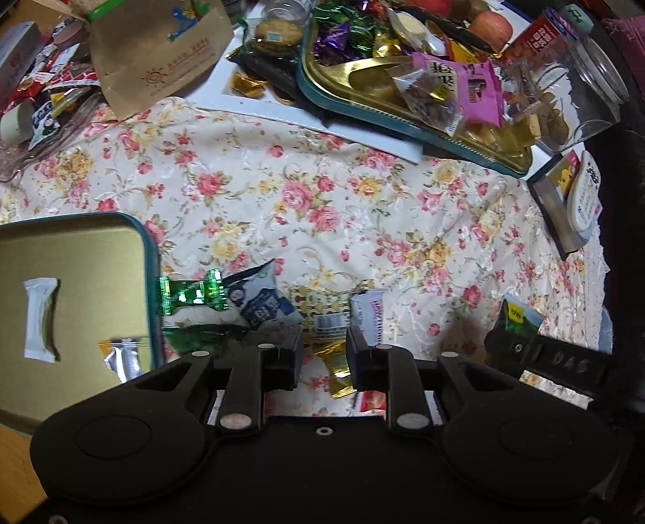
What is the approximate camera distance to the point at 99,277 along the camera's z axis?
0.211 meters

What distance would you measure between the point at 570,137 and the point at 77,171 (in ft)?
2.042

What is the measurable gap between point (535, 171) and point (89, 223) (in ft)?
1.754

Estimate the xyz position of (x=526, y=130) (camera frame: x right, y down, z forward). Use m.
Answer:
(0.239, -0.157, 0.274)

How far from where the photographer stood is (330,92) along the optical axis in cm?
22.1

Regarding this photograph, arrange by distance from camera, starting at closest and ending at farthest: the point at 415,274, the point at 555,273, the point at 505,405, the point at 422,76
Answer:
the point at 505,405
the point at 422,76
the point at 415,274
the point at 555,273

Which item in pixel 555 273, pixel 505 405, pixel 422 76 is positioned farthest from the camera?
pixel 555 273

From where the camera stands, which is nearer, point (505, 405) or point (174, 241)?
point (505, 405)

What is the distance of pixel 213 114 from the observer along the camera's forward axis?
238mm

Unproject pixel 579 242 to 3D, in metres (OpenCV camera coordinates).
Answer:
(0.337, -0.026, 0.293)

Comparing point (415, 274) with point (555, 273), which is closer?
point (415, 274)

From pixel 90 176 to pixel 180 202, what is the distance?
0.106 meters

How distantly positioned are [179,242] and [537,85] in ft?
1.568

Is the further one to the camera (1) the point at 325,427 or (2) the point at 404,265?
(2) the point at 404,265

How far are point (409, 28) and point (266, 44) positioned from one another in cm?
13.9

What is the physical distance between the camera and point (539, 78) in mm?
275

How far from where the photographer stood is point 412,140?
10.80 inches

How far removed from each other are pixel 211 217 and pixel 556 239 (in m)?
0.425

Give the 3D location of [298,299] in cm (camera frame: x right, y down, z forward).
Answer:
(-2.1, 2.9, 23.9)

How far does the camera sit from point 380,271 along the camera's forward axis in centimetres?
26.7

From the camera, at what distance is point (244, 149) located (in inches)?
9.84

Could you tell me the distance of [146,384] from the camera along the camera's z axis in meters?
0.071

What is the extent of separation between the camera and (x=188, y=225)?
23.8 cm
